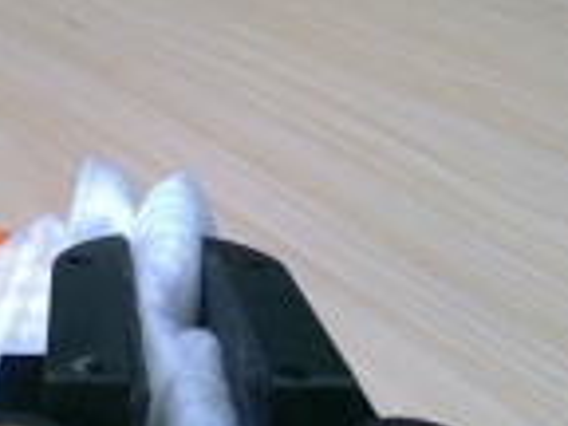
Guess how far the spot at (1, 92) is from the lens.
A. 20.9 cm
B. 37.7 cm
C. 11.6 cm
B.

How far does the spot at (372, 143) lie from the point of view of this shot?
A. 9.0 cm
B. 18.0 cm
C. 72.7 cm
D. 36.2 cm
D.

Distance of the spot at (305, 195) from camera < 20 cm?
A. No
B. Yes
A.

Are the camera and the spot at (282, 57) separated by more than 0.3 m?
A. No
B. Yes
B.

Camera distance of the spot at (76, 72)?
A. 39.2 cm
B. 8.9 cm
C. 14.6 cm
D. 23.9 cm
A.

